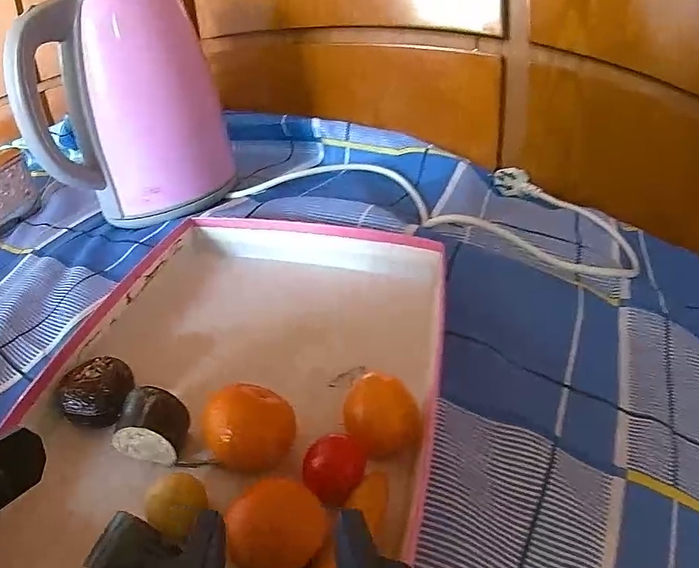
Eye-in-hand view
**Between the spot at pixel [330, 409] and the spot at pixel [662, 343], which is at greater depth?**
The spot at pixel [662, 343]

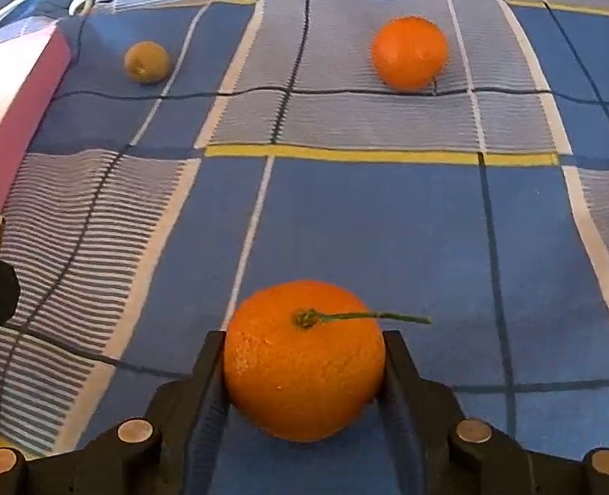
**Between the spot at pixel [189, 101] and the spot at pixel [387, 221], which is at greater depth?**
The spot at pixel [189, 101]

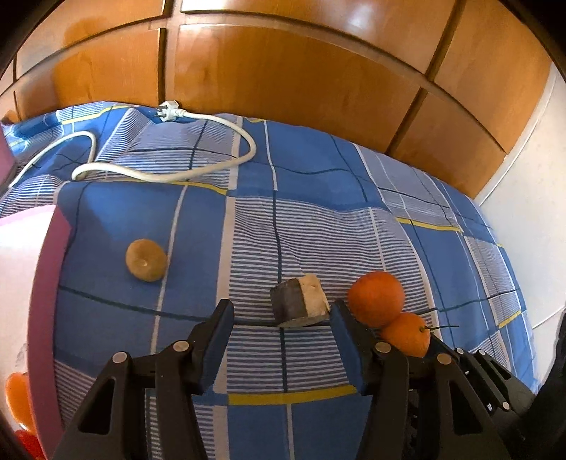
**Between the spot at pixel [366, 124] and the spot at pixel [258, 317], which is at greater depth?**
The spot at pixel [366, 124]

